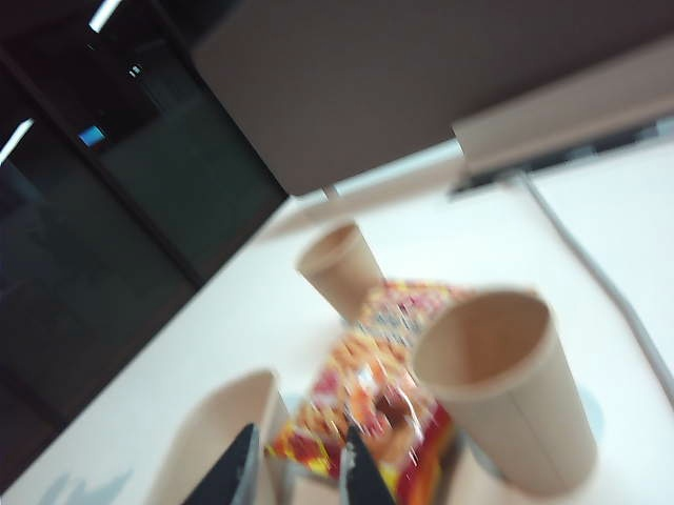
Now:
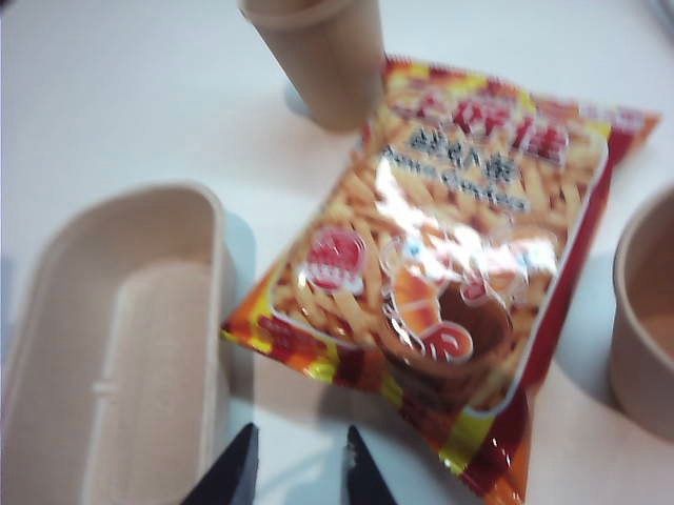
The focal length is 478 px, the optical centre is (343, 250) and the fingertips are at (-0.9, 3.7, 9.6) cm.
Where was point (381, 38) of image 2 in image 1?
[378, 270]
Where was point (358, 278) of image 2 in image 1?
[334, 397]
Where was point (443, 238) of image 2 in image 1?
[381, 368]
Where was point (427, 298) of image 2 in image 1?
[367, 401]
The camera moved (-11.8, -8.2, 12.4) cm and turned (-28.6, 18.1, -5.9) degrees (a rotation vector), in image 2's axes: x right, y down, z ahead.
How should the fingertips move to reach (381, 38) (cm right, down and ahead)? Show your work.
In image 1: (378, 270)
Lens distortion: small
Corrected for the turn = (378, 270) rotated by (28.6, -18.1, 5.9) degrees = (228, 5)
Disparity in x = 228 - 381 = -153 px
Pixels from centre = 228 - 343 = -115 px
Depth = (focal length * move right - pixels from centre * move ahead) / disparity = (478 * (-11.8) - (-115) * 12.4) / (-153) = (-5640.4 - (-1426)) / (-153) = -4214.4 / (-153) = 27.5 cm
Right of the camera = (x - centre x) * depth / focal length = (381 - 343) * 27.5 / 478 = 2.2 cm
Down from the camera = (y - centre y) * depth / focal length = (38 - 250) * 27.5 / 478 = -12.2 cm
From the fingertips = (right, down, depth) - fingertips = (2.2, -12.2, 27.5) - (-0.9, 3.7, 9.6) = (3.1, -15.9, 17.9) cm
Would closing now pinch that exact spot? no
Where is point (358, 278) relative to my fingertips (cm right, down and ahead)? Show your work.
In image 1: (334, 397)
Lens distortion: small
Corrected for the turn = (334, 397) rotated by (28.6, -18.1, 5.9) degrees = (173, 142)
Disparity in x = 173 - 358 = -185 px
Pixels from centre = 173 - 343 = -170 px
Depth = (focal length * move right - pixels from centre * move ahead) / disparity = (478 * (-11.8) - (-170) * 12.4) / (-185) = (-5640.4 - (-2108)) / (-185) = -3532.4 / (-185) = 19.1 cm
Right of the camera = (x - centre x) * depth / focal length = (358 - 343) * 19.1 / 478 = 0.6 cm
Down from the camera = (y - centre y) * depth / focal length = (278 - 250) * 19.1 / 478 = 1.1 cm
From the fingertips = (right, down, depth) - fingertips = (0.6, 1.1, 19.1) - (-0.9, 3.7, 9.6) = (1.5, -2.6, 9.5) cm
Would closing now pinch that exact spot? no
